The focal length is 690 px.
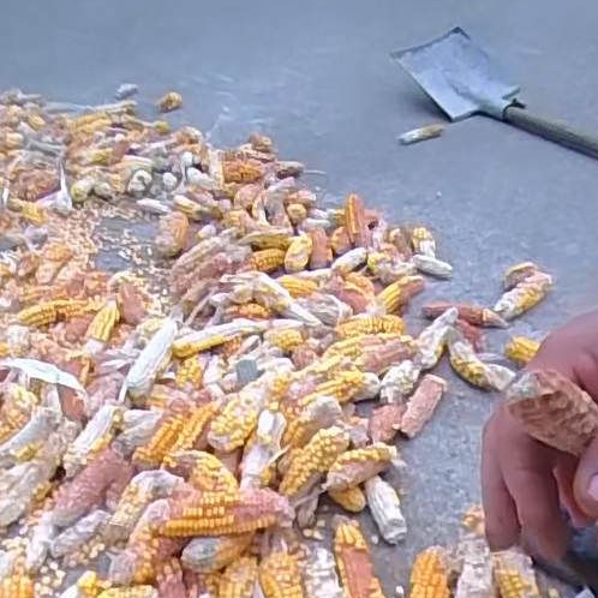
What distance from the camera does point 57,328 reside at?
1.027 m

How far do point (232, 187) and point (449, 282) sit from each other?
1.648ft

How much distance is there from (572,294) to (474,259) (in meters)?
0.163

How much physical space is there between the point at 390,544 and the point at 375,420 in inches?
5.79

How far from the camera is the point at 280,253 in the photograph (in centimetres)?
112.0

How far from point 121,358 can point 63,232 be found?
20.24 inches

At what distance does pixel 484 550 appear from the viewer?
632 millimetres

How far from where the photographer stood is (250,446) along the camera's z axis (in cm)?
72.4

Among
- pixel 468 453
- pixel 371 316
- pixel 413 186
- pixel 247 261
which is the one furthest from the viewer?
pixel 413 186

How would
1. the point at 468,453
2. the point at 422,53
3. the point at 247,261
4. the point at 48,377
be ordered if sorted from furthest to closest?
the point at 422,53, the point at 247,261, the point at 48,377, the point at 468,453

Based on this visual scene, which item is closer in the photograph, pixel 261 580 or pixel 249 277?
pixel 261 580

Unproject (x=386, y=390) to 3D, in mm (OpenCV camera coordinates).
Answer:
(105, 111, 833)

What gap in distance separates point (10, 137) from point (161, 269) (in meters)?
0.880

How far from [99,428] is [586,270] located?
78.1cm

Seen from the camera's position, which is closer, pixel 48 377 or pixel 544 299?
pixel 48 377

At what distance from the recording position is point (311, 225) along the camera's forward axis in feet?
4.053

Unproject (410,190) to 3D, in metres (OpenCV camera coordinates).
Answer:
(0.224, -0.219, 1.398)

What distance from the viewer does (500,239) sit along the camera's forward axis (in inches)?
46.68

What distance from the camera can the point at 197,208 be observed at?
1322 mm

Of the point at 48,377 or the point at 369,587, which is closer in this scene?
the point at 369,587

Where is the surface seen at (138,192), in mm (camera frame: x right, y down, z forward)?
(-334, -222, 1439)

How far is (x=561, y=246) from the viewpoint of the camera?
115.4 centimetres

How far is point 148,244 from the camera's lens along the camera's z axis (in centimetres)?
121.4
